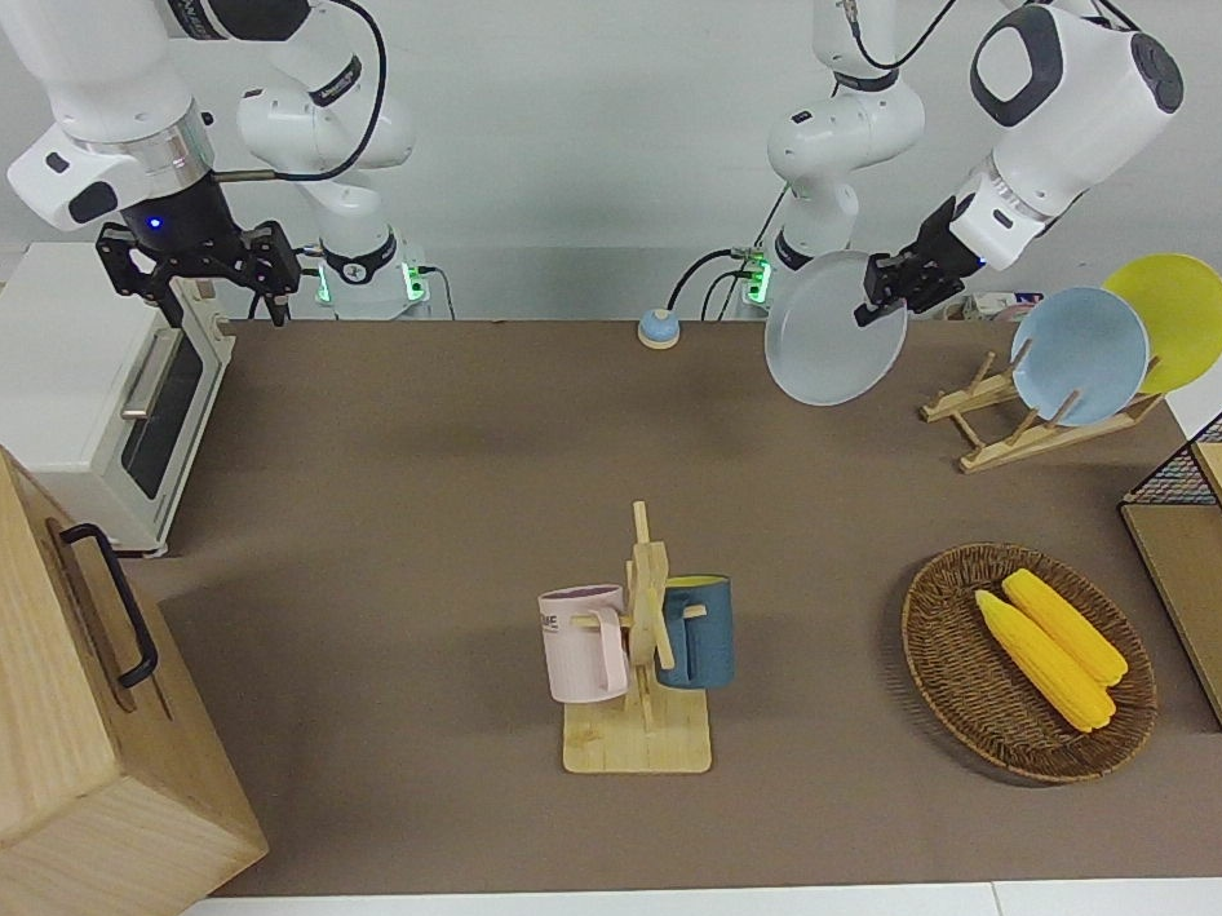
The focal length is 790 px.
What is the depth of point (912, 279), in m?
0.84
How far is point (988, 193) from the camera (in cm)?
72.8
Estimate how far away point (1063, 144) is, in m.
0.68
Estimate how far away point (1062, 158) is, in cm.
68.1
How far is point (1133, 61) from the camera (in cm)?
62.8
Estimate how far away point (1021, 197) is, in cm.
71.7
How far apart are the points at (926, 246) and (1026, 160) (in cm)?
12.0
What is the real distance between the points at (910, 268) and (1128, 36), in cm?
25.4
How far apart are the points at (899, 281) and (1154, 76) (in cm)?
27.3
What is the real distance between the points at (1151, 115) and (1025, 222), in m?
0.12
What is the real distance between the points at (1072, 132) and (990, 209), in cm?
8.5
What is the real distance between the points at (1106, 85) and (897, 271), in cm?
24.6
